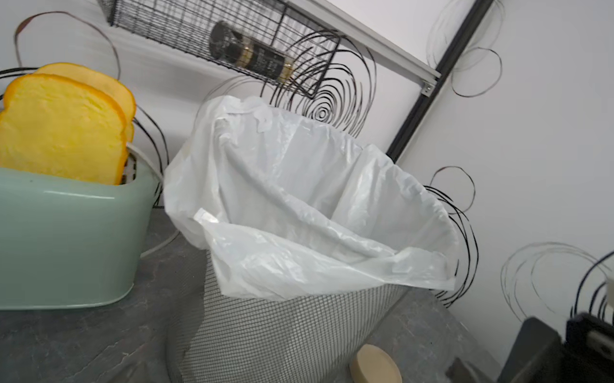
The real-world distance between the spot at x=75, y=128 and the spot at x=163, y=54 is approximately 23.9cm.
The real-world distance between the spot at x=511, y=265 and the spot at x=8, y=276 is approximately 87.5cm.
The real-world distance between the spot at x=551, y=117 and the spot at x=437, y=139 is approximately 24.6cm.
Looking through the camera, the spot at x=437, y=139 is about 88.4cm away.
The camera sees the spot at x=163, y=54 at a depth of 50.3cm.
